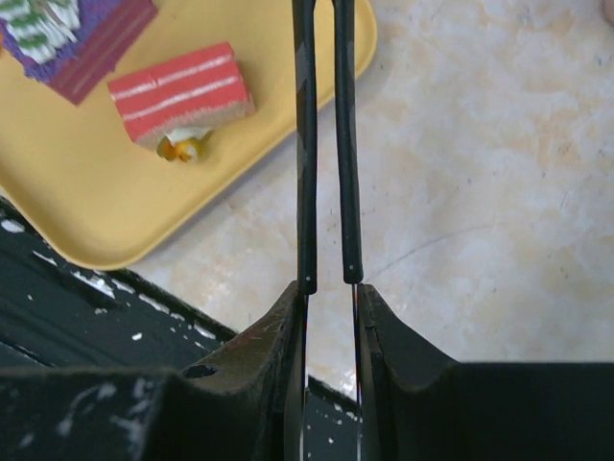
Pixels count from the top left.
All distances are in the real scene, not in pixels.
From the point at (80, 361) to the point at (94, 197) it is 4 in.
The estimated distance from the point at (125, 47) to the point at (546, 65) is 10 in.
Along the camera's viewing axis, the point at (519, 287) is 10 in out.
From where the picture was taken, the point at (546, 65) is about 10 in away.
